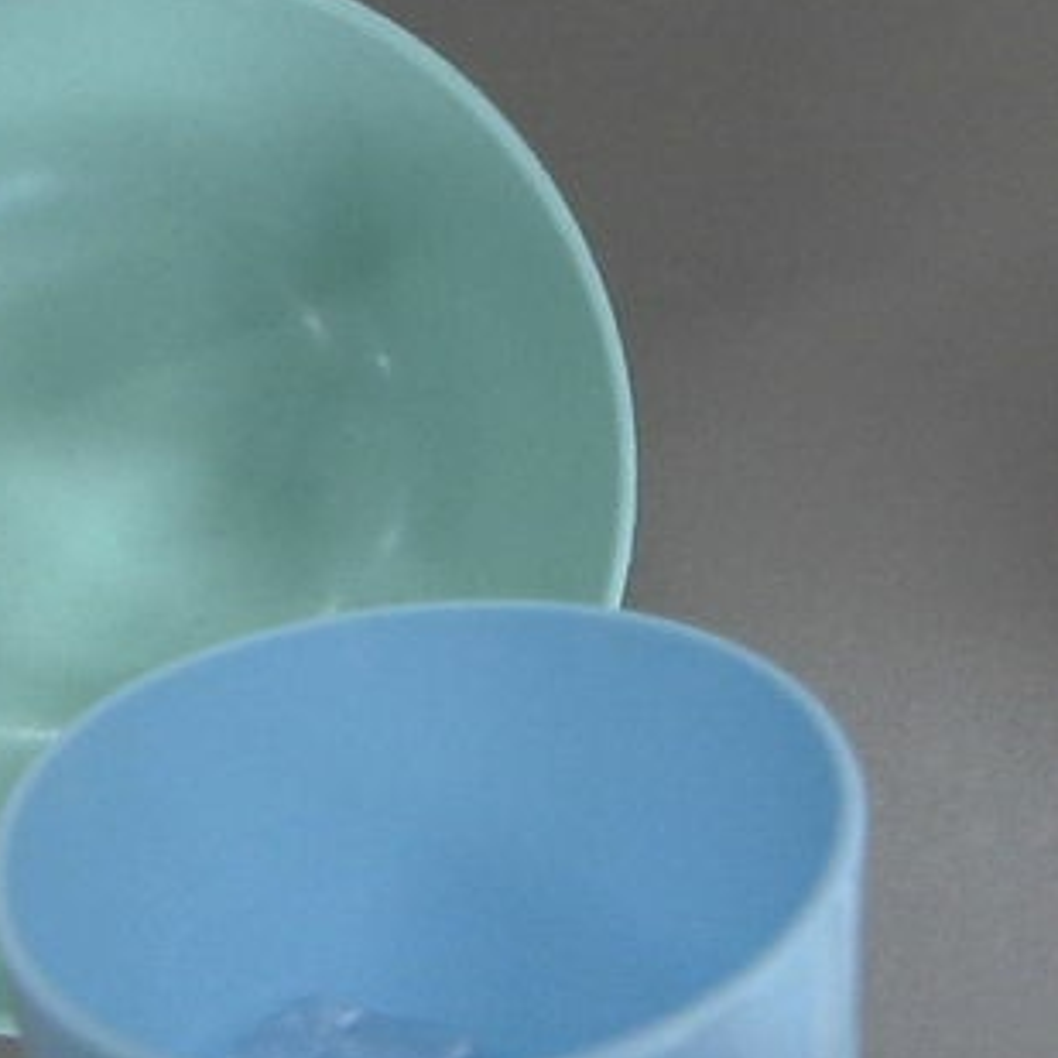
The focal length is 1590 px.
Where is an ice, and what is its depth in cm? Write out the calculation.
Location: (316, 1039)
Edge pixels: (244, 1040), (470, 1040)
Size in the image = 470 - 244 = 226 px
True size ≈ 2.4 cm
Distance from the camera = focal length × true size / size in the image = 1590 × 2.4 / 226 = 16.9 cm
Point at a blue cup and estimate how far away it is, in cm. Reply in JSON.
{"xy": [453, 867], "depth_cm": 17.2}
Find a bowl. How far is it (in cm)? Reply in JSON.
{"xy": [111, 313], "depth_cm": 25.2}
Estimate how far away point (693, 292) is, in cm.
28.7
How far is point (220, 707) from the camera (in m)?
0.175
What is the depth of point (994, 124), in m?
0.309
